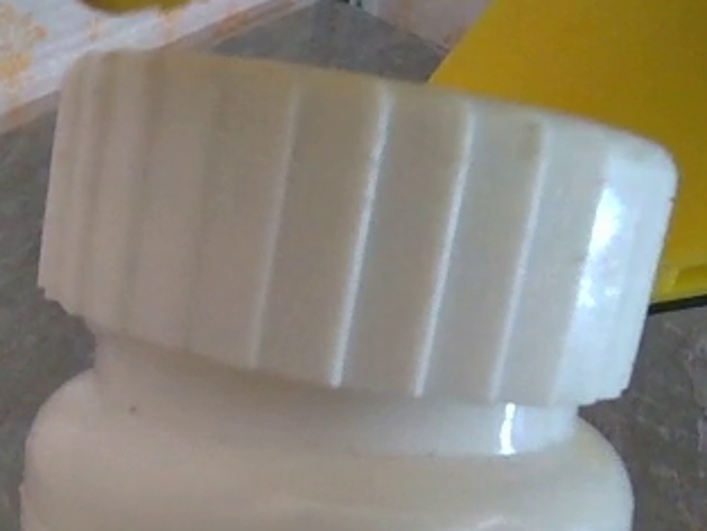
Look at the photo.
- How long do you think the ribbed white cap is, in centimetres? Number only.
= 4.4
